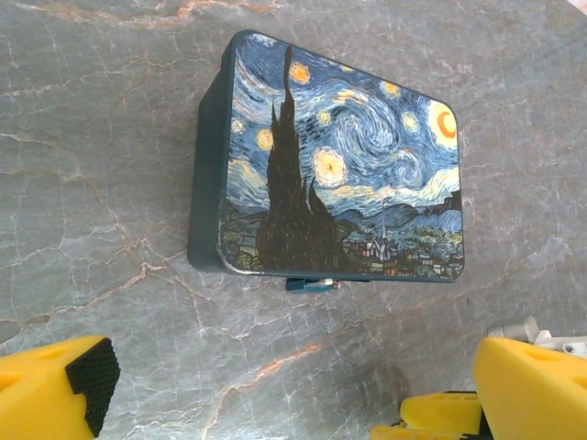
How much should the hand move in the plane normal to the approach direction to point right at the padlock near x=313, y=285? The alignment correction needed for the padlock near x=313, y=285 in the tool frame is 1.3 centimetres to the right and 6.9 centimetres down.
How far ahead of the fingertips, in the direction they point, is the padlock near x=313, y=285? Close to 12.5 centimetres.
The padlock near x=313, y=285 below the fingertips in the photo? No.
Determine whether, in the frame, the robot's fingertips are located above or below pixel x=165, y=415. In the frame, the robot's fingertips are above pixel x=165, y=415.
